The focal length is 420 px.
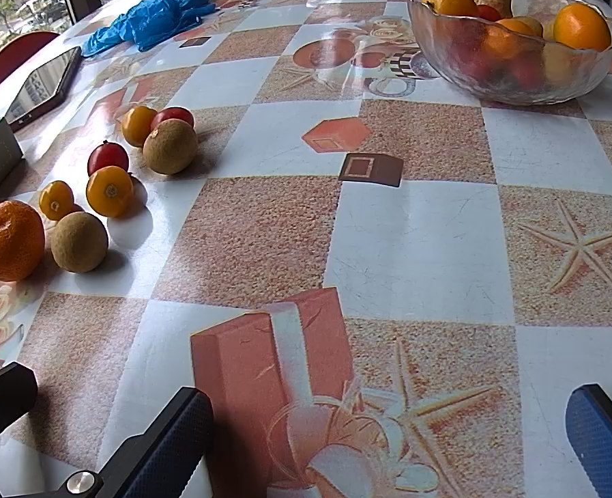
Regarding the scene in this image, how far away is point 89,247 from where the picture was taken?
0.513 ft

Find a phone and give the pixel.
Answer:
(46, 83)

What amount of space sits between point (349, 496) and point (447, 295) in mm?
70

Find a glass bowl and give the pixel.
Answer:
(576, 80)

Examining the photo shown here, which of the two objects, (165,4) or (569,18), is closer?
(569,18)

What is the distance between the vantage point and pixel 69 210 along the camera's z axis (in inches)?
7.55

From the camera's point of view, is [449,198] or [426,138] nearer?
[449,198]

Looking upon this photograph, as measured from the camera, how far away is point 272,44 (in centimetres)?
28.9

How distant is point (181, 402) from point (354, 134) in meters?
0.14

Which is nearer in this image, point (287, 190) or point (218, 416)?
point (218, 416)

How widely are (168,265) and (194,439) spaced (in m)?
0.07

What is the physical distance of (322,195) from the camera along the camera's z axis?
16.8 cm

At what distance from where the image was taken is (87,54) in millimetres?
390

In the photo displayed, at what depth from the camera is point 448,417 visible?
10.4 cm

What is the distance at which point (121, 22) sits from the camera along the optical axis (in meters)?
0.38

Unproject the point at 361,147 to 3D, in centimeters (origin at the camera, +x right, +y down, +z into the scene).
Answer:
(2.4, -4.6, 18.4)

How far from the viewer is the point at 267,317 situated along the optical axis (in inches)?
5.33

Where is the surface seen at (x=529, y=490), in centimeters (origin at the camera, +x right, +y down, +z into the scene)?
(5.6, 6.4, 8.5)

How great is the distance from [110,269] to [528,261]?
16.3 centimetres
